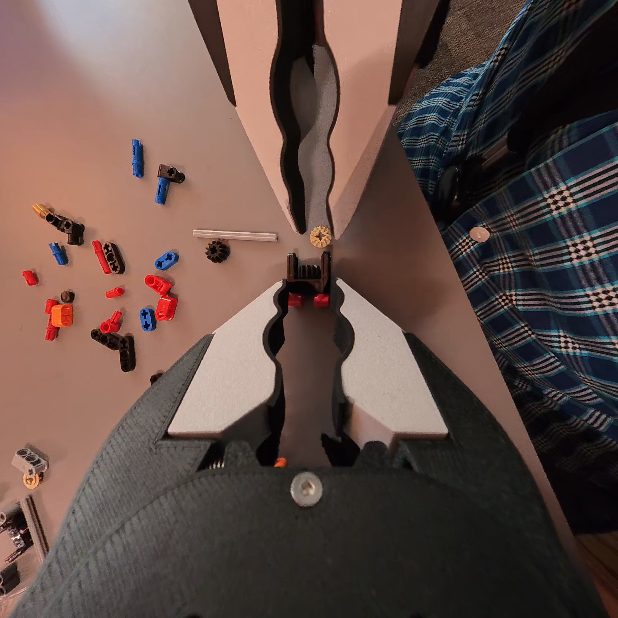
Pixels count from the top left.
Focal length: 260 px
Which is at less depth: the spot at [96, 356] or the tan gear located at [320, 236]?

The tan gear located at [320, 236]

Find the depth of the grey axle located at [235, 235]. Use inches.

Approx. 6.4 in

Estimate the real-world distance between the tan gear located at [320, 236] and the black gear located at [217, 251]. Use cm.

Approx. 6.4 cm

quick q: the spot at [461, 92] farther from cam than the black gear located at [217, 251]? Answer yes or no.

Yes

